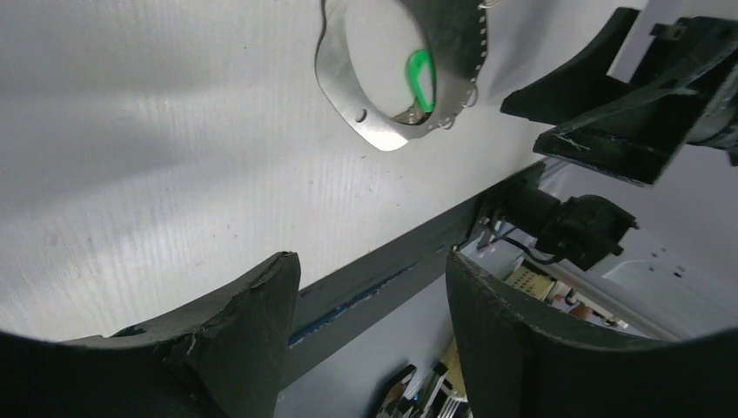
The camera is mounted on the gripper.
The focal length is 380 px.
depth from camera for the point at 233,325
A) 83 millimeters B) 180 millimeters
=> A) 83 millimeters
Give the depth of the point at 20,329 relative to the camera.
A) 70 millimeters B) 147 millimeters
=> B) 147 millimeters
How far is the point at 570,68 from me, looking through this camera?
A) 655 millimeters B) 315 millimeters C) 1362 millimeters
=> B) 315 millimeters
